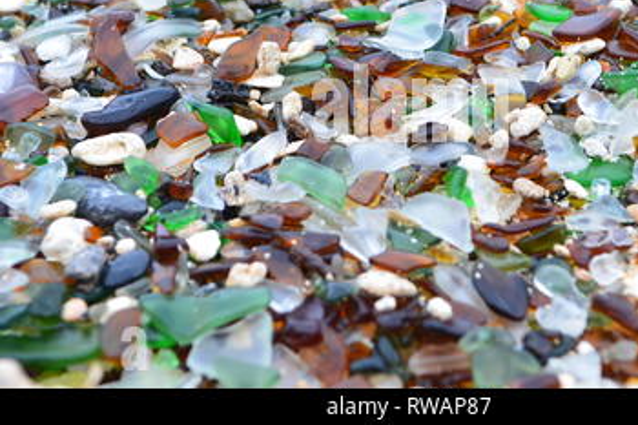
### Estimate the physical length of the green sea glass piece seen at (201, 310) from the picture. In meters, please. Just the number.
0.032

### How long is the white pebble seen at (110, 148) from one end to the other (meters)? Just the number.
0.022

### depth from camera for the green sea glass piece seen at (201, 310)
In meters, please. Just the number.
0.368

